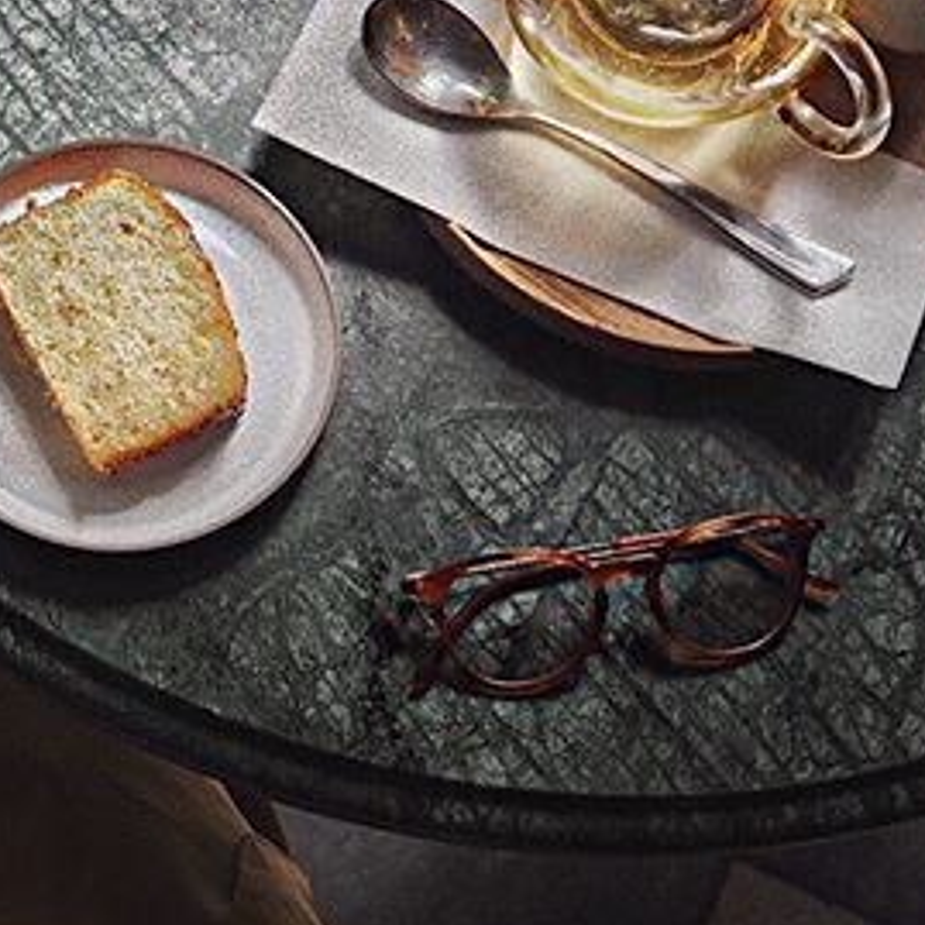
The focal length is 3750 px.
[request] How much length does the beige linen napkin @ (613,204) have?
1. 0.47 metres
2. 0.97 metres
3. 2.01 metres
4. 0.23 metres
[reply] 4.
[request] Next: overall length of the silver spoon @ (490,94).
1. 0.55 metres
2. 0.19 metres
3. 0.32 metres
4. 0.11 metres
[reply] 2.
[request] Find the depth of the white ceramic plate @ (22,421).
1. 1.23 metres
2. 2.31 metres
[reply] 1.
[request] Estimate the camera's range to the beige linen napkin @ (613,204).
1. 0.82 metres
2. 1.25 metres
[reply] 2.
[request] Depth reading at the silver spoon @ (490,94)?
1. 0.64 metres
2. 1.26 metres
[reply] 2.
